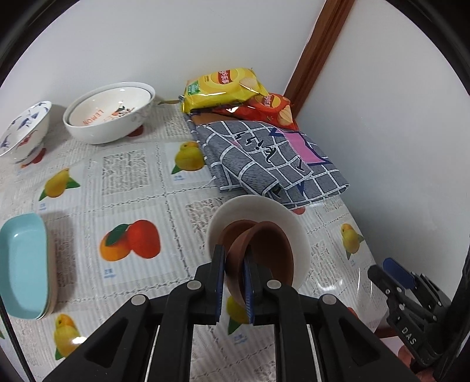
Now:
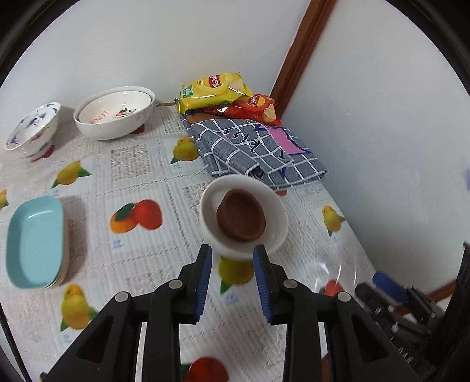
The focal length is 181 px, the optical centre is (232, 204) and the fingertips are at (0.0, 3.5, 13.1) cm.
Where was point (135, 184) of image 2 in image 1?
[129, 199]
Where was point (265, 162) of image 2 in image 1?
[283, 174]
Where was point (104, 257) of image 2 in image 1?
[95, 288]
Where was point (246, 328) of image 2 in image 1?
[255, 367]
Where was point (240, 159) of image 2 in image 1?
[256, 174]
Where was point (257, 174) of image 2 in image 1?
[274, 190]
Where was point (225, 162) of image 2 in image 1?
[237, 176]
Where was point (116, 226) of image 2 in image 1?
[107, 252]
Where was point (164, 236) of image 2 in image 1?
[163, 266]
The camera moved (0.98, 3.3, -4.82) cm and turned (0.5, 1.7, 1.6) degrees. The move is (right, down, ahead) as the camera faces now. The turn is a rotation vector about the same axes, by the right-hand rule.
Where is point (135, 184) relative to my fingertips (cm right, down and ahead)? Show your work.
Match in image 1: (129, 199)
Lens distortion: too large to triangulate
Depth by eye ≈ 27.0 cm
Right of the camera ≈ -16.2 cm
Down from the camera ≈ -3.4 cm
From the fingertips = (right, down, depth) - fingertips = (-16.2, -3.4, 27.0) - (0.0, 3.5, 13.1) = (-16.2, -6.9, 13.9) cm
Between the fingers? no
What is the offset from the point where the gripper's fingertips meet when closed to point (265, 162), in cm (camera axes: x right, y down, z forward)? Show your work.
Match in image 1: (283, 174)
Lens distortion: small
Without the rotation = (283, 174) rotated by (-0.5, -1.7, -1.6) degrees = (276, 175)
Disparity in y = 175 - 162 = 13 px
Pixels from centre = 175 - 204 = -29 px
Depth = (focal length × move down - pixels from centre × move ahead) / disparity = (181 × 3.3 - (-29) × (-4.82)) / 13 = (597.3 - 139.78) / 13 = 457.52 / 13 = 35.2 cm
Right of the camera ≈ 6.8 cm
Down from the camera ≈ -8.5 cm
From the fingertips = (right, down, depth) - fingertips = (6.8, -8.5, 35.2) - (0.0, 3.5, 13.1) = (6.8, -12.0, 22.1) cm
Between the fingers? no
